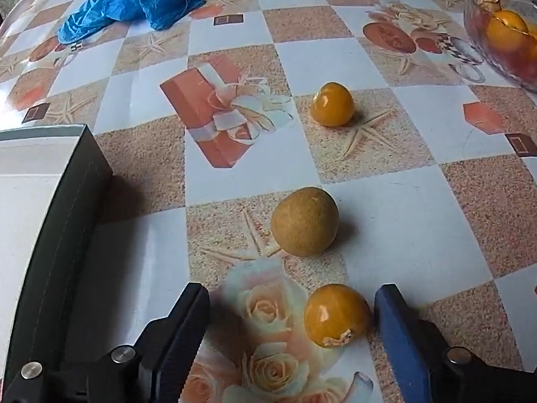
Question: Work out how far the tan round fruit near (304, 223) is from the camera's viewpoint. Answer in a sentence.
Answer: Measured from the camera, the tan round fruit near (304, 223) is 4.7 inches away.

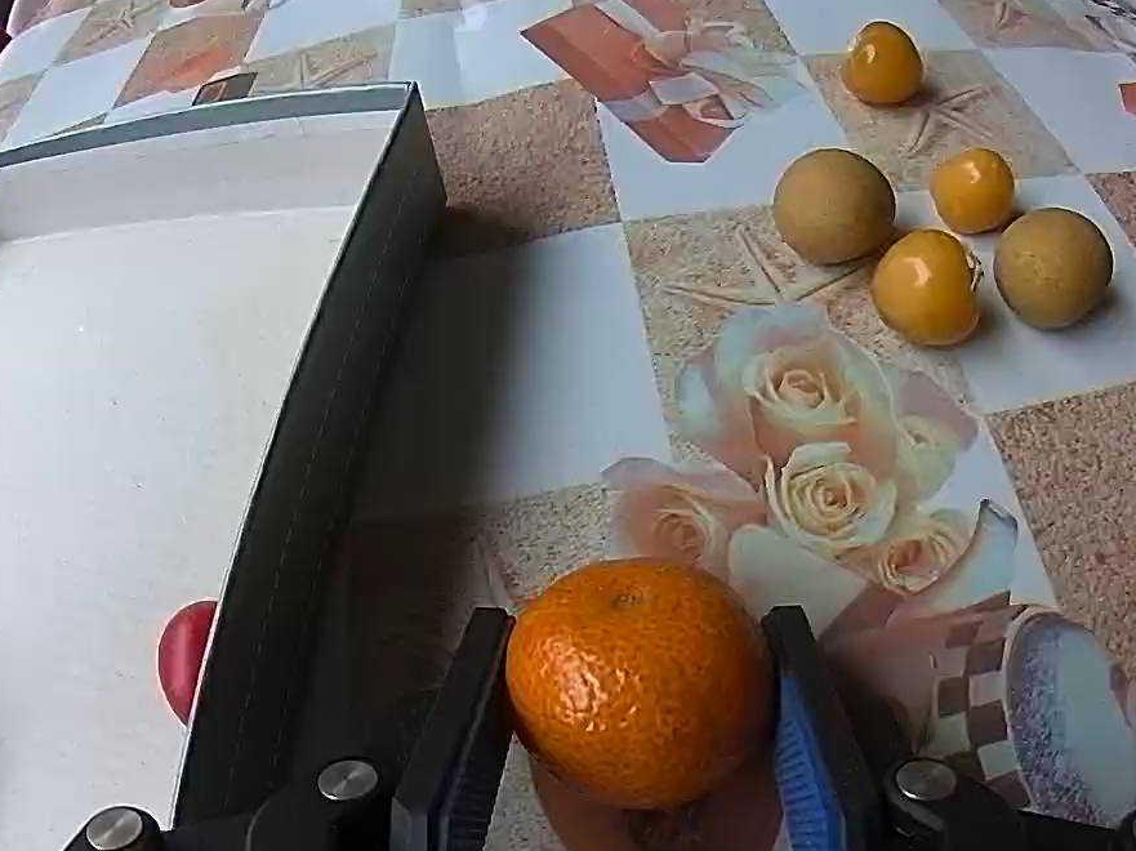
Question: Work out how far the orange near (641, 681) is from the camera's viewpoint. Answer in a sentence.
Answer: Measured from the camera, the orange near (641, 681) is 3.7 inches away.

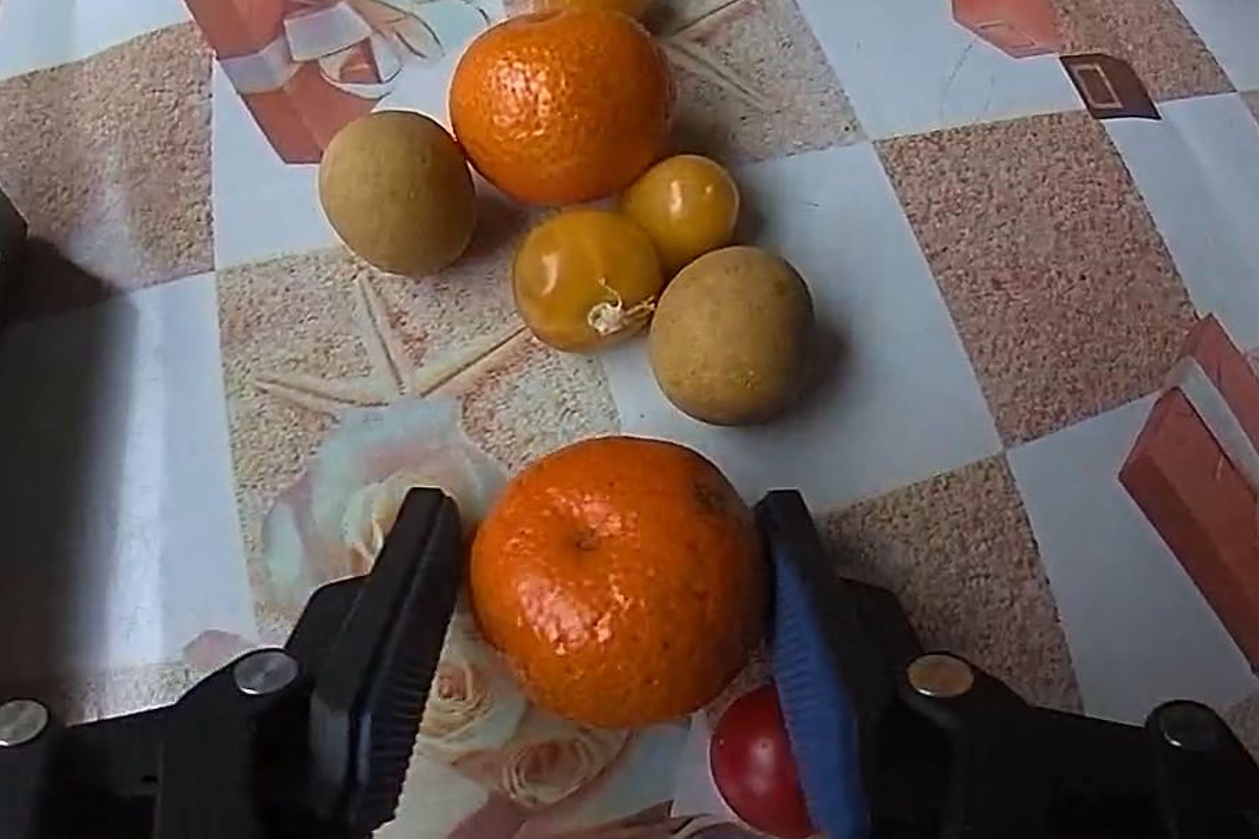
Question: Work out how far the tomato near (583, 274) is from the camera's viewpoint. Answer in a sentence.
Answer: Measured from the camera, the tomato near (583, 274) is 5.0 inches away.

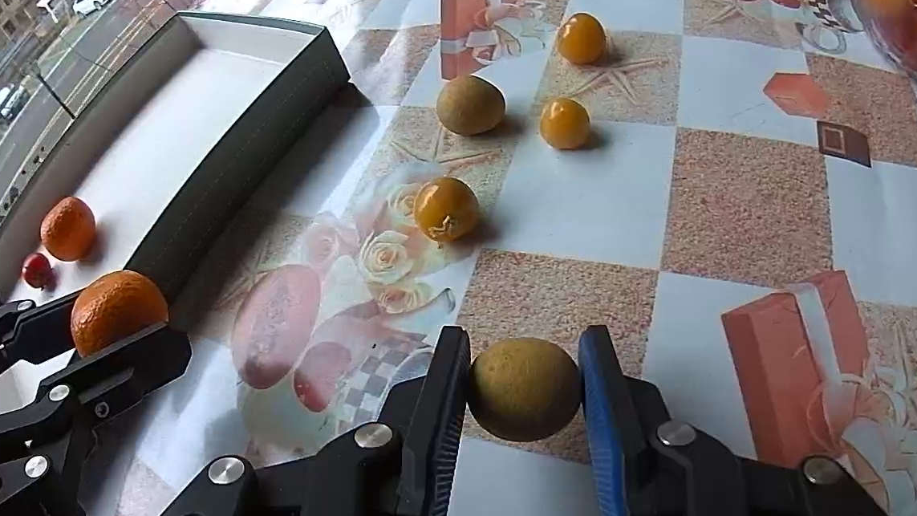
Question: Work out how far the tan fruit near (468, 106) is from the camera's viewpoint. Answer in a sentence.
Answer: Measured from the camera, the tan fruit near (468, 106) is 7.6 inches away.

